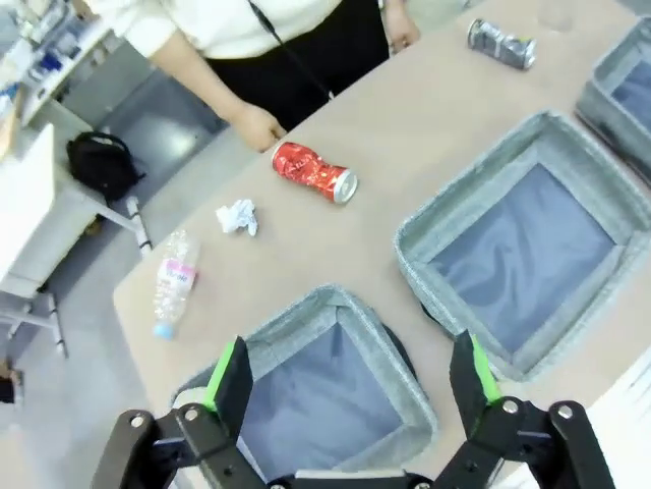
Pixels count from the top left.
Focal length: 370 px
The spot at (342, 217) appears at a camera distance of 0.52 metres.
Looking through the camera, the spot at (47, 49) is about 1.58 metres away.
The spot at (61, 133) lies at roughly 1.79 metres from the camera.
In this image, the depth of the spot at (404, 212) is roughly 0.49 metres.
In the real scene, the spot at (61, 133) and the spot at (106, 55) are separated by 0.73 metres, point to point.
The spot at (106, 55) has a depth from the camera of 2.05 metres.
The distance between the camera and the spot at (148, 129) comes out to 2.17 metres.
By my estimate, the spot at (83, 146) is 1.67 metres from the camera.
